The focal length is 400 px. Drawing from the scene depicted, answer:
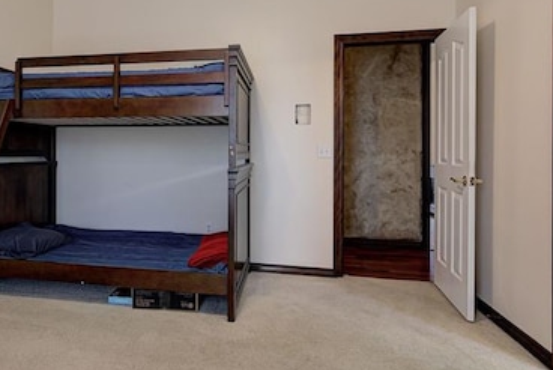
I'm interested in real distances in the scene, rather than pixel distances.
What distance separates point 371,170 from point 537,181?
2928 millimetres

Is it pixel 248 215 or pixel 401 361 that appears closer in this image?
pixel 401 361

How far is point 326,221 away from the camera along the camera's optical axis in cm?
369

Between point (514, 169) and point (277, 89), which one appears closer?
point (514, 169)

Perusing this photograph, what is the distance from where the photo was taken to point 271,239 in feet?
12.3

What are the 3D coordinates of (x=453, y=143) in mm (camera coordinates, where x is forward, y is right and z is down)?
(3060, 1185, -302)

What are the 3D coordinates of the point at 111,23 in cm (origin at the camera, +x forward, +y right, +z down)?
(367, -163, -160)

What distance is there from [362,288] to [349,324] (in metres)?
0.77

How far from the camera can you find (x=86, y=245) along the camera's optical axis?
10.1 feet

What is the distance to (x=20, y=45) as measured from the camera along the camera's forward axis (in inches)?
125

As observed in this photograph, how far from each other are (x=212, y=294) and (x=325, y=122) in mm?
1819

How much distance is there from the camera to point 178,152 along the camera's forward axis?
148 inches

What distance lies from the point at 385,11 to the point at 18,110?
120 inches

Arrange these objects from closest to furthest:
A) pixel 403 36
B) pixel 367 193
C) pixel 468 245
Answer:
pixel 468 245, pixel 403 36, pixel 367 193

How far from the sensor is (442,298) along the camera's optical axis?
10.8 feet

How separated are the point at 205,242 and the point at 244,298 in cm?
49

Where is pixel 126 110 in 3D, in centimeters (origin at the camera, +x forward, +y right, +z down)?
(248, -98, -49)

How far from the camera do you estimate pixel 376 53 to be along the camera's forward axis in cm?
520

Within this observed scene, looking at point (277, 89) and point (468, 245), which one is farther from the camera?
point (277, 89)

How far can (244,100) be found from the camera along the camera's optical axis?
3.08 m

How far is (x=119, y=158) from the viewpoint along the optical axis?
376cm

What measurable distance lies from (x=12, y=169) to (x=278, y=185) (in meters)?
2.31

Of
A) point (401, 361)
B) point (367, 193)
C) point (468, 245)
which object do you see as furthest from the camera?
point (367, 193)
